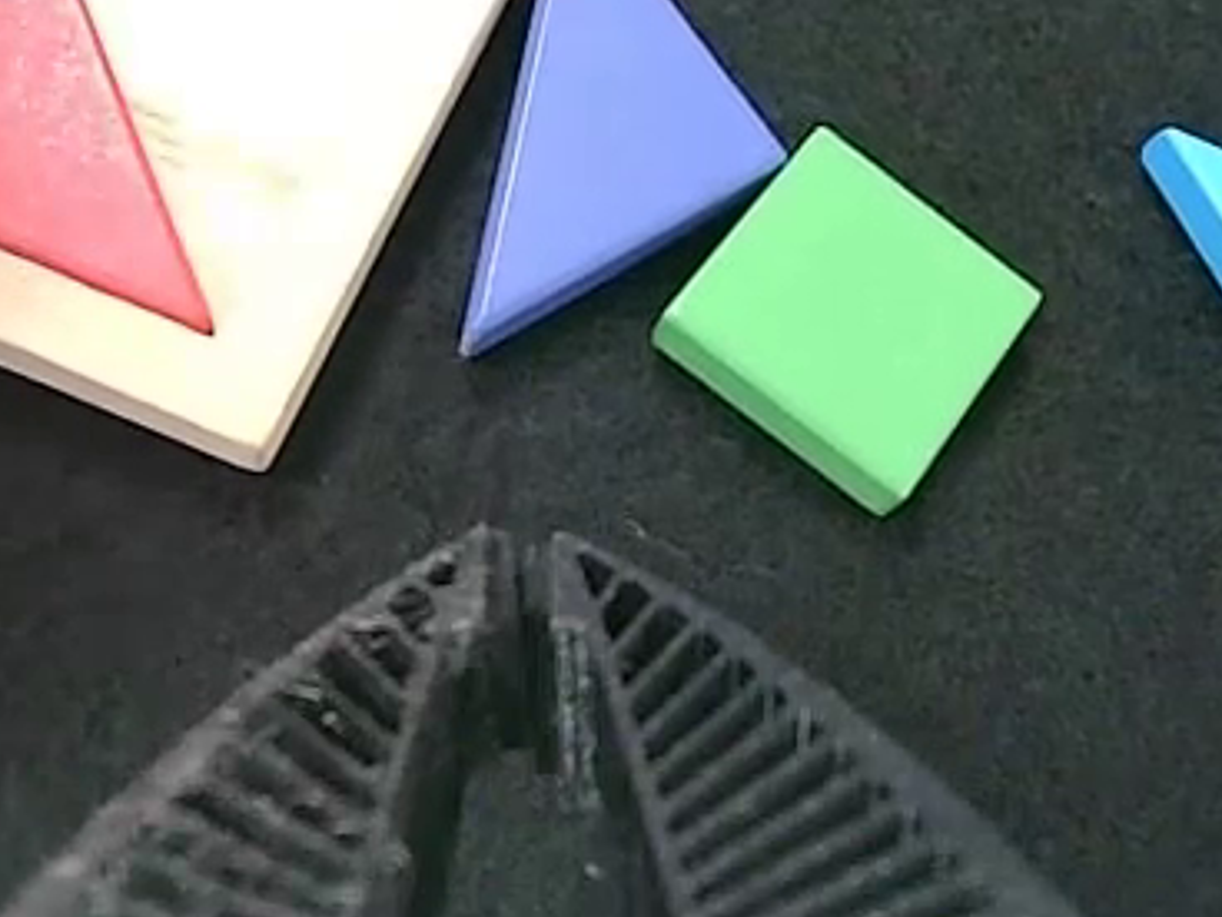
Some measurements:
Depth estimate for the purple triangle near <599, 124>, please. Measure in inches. about 7.2 in
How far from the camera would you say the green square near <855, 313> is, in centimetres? about 17.9 cm
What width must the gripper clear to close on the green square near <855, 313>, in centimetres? about 3.5 cm
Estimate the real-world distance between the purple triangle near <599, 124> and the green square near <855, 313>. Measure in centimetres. about 3.8 cm
